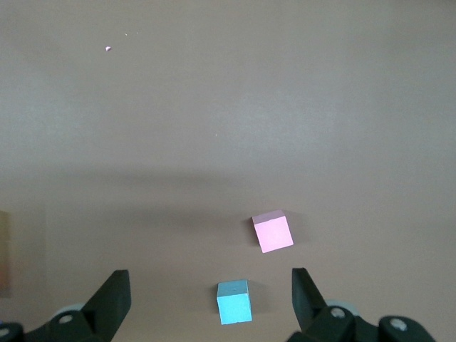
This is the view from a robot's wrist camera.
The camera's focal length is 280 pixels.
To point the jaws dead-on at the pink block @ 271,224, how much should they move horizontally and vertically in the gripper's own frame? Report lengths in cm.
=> 9.4 cm right; 8.1 cm down
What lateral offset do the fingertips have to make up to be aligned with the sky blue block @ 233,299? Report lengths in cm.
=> 2.1 cm right
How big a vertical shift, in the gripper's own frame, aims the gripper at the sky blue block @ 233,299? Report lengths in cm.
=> 23.0 cm down
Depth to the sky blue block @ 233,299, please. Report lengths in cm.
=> 53.5 cm
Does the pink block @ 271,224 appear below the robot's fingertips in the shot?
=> no
